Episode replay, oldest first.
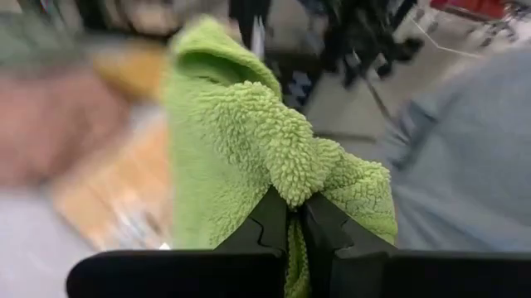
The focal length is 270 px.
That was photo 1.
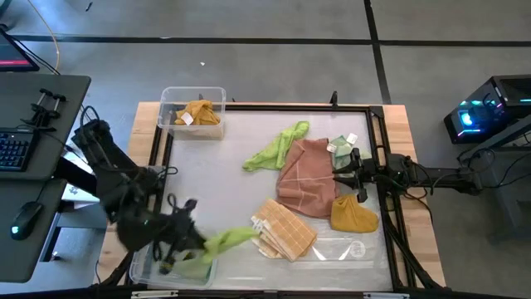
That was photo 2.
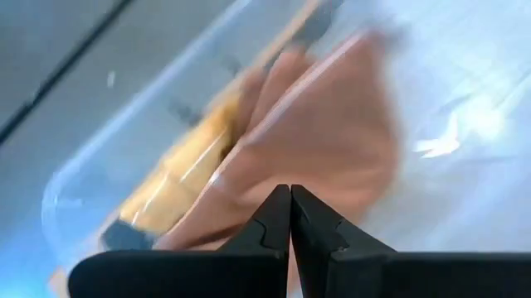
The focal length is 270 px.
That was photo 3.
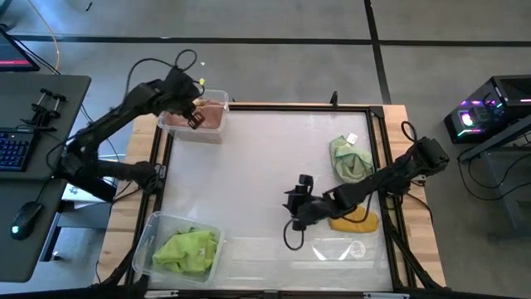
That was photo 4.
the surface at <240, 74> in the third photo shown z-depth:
31.7 centimeters
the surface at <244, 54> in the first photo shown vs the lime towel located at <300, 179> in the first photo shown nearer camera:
the lime towel located at <300, 179> in the first photo shown
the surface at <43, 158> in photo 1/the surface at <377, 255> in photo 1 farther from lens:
the surface at <43, 158> in photo 1
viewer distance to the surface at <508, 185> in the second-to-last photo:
25.6 centimeters
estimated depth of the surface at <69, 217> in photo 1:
35.4 centimeters
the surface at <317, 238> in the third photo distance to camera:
6.9 centimeters
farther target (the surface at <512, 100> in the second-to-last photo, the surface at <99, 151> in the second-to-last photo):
the surface at <99, 151> in the second-to-last photo
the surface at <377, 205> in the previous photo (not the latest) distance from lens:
27.8 centimeters
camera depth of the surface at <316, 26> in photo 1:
74.7 centimeters
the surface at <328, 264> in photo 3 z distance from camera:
6.2 centimeters
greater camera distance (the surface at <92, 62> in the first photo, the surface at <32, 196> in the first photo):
the surface at <92, 62> in the first photo
